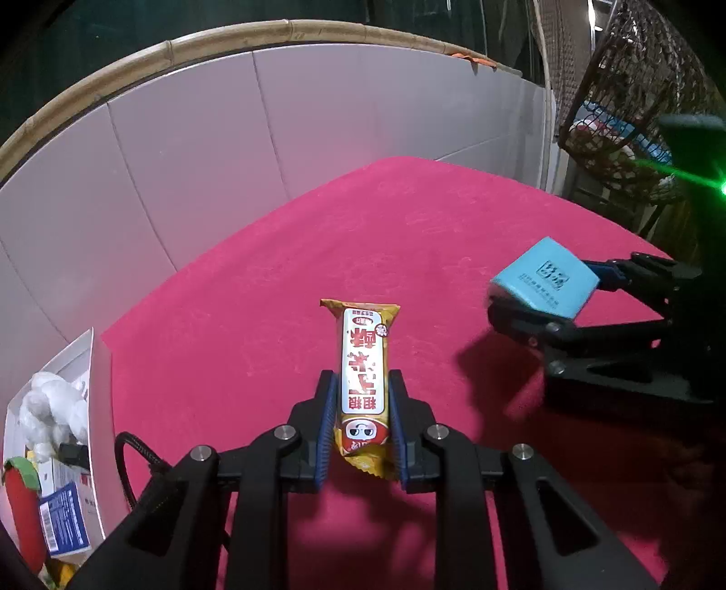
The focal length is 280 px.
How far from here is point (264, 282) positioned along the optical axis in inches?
10.43

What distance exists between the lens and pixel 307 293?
24.6 cm

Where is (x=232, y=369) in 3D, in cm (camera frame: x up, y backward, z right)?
(-4.9, -19.7, -10.0)

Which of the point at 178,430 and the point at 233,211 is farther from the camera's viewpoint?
the point at 233,211

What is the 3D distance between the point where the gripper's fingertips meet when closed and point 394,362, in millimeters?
61

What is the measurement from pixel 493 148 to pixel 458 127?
324 millimetres

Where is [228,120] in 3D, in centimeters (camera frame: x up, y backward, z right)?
(23.4, -26.5, -16.8)

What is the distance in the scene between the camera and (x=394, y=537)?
0.358 feet

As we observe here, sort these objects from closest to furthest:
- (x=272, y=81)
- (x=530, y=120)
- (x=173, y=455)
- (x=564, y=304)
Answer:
(x=564, y=304) → (x=173, y=455) → (x=272, y=81) → (x=530, y=120)

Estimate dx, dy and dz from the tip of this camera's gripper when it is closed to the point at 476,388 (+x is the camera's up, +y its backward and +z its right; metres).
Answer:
(-0.019, -0.034, 0.074)

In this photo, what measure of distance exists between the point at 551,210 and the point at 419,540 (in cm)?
40.2

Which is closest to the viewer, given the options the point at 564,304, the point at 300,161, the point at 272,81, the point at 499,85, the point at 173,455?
the point at 564,304

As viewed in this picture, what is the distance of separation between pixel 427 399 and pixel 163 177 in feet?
1.16

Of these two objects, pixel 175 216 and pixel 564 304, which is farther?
pixel 175 216

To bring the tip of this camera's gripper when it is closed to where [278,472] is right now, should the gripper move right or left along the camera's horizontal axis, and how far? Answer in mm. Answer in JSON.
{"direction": "left", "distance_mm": 22}

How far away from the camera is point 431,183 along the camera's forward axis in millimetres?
386

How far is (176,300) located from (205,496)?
0.28 metres

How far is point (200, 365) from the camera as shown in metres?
0.20

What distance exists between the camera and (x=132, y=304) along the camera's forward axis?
10.69 inches

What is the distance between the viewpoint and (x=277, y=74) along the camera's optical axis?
270mm

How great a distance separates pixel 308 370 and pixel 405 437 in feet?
0.41

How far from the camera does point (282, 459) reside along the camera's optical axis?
69 mm

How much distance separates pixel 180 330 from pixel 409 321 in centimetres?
21.6

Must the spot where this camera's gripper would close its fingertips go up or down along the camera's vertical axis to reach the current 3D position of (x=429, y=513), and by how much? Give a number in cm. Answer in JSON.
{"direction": "down", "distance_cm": 7.6}

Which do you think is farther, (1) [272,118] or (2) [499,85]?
(2) [499,85]

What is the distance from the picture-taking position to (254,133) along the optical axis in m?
0.30

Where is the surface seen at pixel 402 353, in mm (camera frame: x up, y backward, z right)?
(-33, -192, 28)
